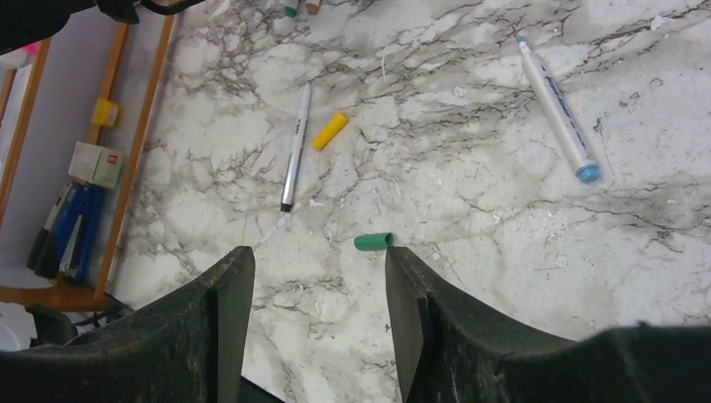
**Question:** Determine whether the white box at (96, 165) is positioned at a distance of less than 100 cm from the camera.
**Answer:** Yes.

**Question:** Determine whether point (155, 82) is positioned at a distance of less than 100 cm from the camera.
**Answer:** Yes.

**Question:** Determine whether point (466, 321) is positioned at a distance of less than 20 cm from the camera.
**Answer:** Yes.

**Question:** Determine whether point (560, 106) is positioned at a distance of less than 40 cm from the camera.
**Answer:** Yes.

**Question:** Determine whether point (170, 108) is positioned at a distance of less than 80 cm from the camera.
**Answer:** Yes.

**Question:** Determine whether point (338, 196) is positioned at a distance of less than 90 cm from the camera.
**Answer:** Yes.

